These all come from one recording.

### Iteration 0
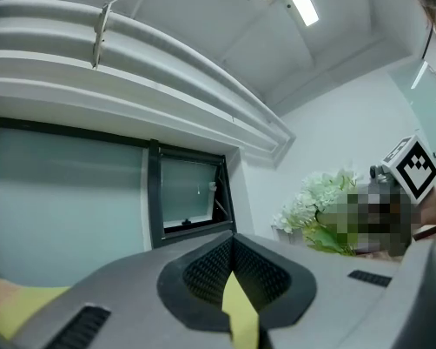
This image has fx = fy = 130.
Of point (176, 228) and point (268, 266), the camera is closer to point (268, 266).
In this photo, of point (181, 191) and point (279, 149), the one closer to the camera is point (181, 191).
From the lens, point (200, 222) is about 1.60 meters away.

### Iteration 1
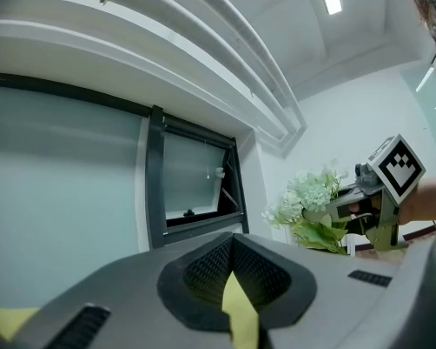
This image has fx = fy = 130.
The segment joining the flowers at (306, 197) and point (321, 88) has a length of 2.48 meters.
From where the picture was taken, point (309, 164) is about 1.66 meters away.
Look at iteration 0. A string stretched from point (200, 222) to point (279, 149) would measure 1.72 meters.
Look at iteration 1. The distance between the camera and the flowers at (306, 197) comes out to 0.17 meters.
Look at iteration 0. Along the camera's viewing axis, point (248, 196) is 1.37 meters out.
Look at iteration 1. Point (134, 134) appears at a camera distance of 0.81 meters.
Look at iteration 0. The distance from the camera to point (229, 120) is 1.37 meters.
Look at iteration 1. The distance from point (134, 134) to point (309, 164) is 2.09 meters.
